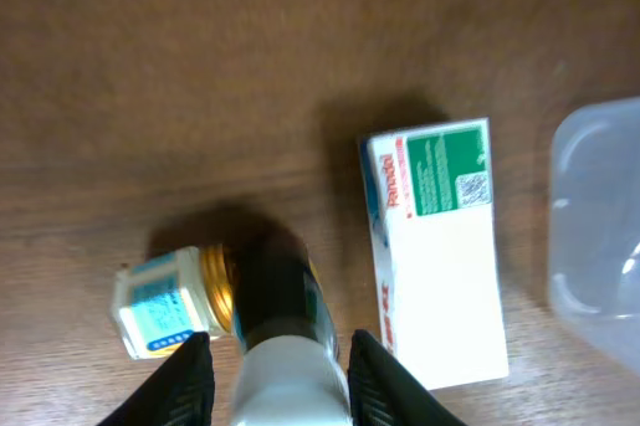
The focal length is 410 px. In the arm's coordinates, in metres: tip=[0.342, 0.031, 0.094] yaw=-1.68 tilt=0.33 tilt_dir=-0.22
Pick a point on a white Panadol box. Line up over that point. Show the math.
White Panadol box: pixel (428, 181)
Where the gripper would land: (280, 352)
Error right in the picture ~ 0.063 m
Error up in the picture ~ 0.036 m
Picture right, in the arm's axes = (cos(yaw), sin(yaw)) = (cos(-1.68), sin(-1.68)) = (-0.109, -0.994)
Picture up, in the arm's axes = (-sin(yaw), cos(yaw)) = (0.994, -0.109)
Move = error right * picture right + error up * picture up = 0.063 * (-0.109, -0.994) + 0.036 * (0.994, -0.109) = (0.029, -0.067) m
Target = tip + move = (0.342, 0.031) + (0.029, -0.067) = (0.371, -0.036) m
Distance to move = sqrt(0.029**2 + (-0.067)**2) = 0.073 m
Lined up before moving (within 0.02 m)? 0.073 >= 0.02, so no
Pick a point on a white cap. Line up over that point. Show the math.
White cap: pixel (290, 394)
Where the gripper would land: (280, 352)
Error right in the picture ~ 0.002 m
Error up in the picture ~ -0.005 m
Picture right, in the arm's axes = (cos(yaw), sin(yaw)) = (cos(-1.68), sin(-1.68)) = (-0.109, -0.994)
Picture up, in the arm's axes = (-sin(yaw), cos(yaw)) = (0.994, -0.109)
Move = error right * picture right + error up * picture up = 0.002 * (-0.109, -0.994) + (-0.005) * (0.994, -0.109) = (-0.005, -0.001) m
Target = tip + move = (0.342, 0.031) + (-0.005, -0.001) = (0.337, 0.030) m
Distance to move = sqrt((-0.005)**2 + (-0.001)**2) = 0.005 m
Lined up before moving (within 0.02 m)? 0.005 < 0.02, so yes
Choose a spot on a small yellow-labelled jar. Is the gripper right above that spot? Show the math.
Small yellow-labelled jar: pixel (174, 301)
Where the gripper would land: (280, 352)
Error right in the picture ~ -0.040 m
Error up in the picture ~ -0.011 m, ignoring height (the point only appears above the landing spot because of the viewpoint)
Picture right, in the arm's axes = (cos(yaw), sin(yaw)) = (cos(-1.68), sin(-1.68)) = (-0.109, -0.994)
Picture up, in the arm's axes = (-sin(yaw), cos(yaw)) = (0.994, -0.109)
Move = error right * picture right + error up * picture up = -0.040 * (-0.109, -0.994) + (-0.011) * (0.994, -0.109) = (-0.007, 0.041) m
Target = tip + move = (0.342, 0.031) + (-0.007, 0.041) = (0.335, 0.072) m
Distance to move = sqrt((-0.007)**2 + 0.041**2) = 0.042 m
Lined up (within 0.02 m)? 0.042 >= 0.02, so no
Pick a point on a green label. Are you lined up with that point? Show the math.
Green label: pixel (448, 154)
Where the gripper would land: (280, 352)
Error right in the picture ~ 0.072 m
Error up in the picture ~ 0.047 m
Picture right, in the arm's axes = (cos(yaw), sin(yaw)) = (cos(-1.68), sin(-1.68)) = (-0.109, -0.994)
Picture up, in the arm's axes = (-sin(yaw), cos(yaw)) = (0.994, -0.109)
Move = error right * picture right + error up * picture up = 0.072 * (-0.109, -0.994) + 0.047 * (0.994, -0.109) = (0.039, -0.077) m
Target = tip + move = (0.342, 0.031) + (0.039, -0.077) = (0.381, -0.046) m
Distance to move = sqrt(0.039**2 + (-0.077)**2) = 0.086 m
Lined up (within 0.02 m)? 0.086 >= 0.02, so no
